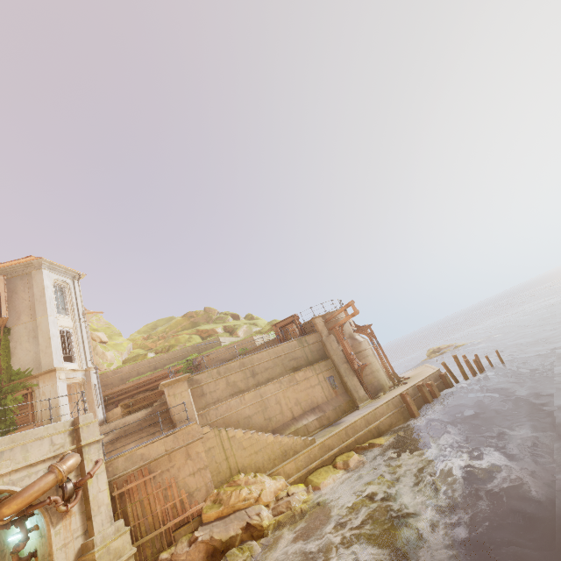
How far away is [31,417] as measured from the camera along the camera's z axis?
671 inches

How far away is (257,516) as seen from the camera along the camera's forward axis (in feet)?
36.4

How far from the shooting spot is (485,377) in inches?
778

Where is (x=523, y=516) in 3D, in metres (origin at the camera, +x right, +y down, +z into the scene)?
(6.38, 6.19, 7.36)

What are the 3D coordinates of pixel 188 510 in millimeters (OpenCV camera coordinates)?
(-3740, 9305, 11344)

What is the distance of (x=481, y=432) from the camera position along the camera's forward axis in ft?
45.0

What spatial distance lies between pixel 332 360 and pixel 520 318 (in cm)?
4895

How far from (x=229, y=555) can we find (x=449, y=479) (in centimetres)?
823

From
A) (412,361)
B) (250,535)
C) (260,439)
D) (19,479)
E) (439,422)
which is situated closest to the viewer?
(19,479)

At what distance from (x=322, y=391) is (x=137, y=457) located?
11.6 meters

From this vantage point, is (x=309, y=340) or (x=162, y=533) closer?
(x=162, y=533)

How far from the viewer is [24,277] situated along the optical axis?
20.6 meters

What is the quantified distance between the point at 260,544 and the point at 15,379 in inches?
709

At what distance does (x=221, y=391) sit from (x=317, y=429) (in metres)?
6.42

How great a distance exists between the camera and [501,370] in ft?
75.0

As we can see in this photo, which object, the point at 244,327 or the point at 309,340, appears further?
the point at 244,327

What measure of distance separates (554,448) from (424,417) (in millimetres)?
8405

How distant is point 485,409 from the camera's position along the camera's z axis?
16.3 meters

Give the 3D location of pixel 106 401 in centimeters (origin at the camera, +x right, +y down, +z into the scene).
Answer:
(-1338, 933, 2156)

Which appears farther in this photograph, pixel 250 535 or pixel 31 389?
pixel 31 389

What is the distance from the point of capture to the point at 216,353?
979 inches

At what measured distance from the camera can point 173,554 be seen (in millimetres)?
10266

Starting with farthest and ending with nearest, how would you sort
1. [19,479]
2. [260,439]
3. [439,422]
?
[439,422]
[260,439]
[19,479]
